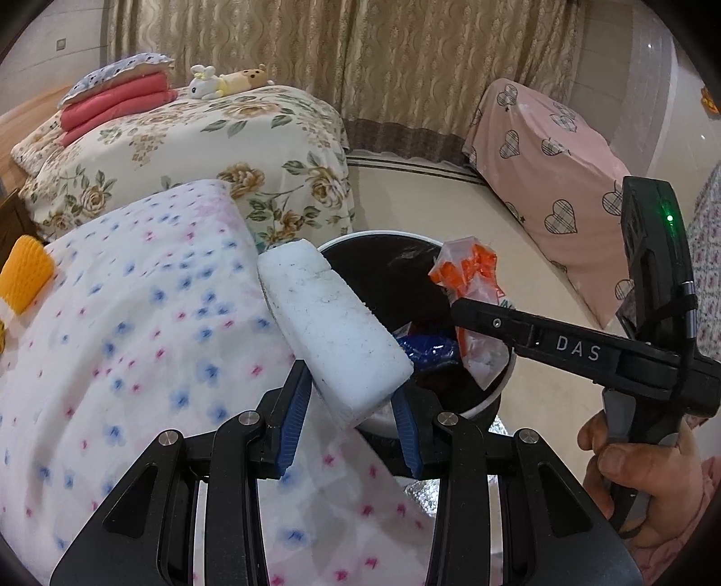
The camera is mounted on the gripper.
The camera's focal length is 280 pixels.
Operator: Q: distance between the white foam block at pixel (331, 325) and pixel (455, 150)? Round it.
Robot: 7 feet
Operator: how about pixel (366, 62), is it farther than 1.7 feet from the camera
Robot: yes
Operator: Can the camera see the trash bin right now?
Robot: yes
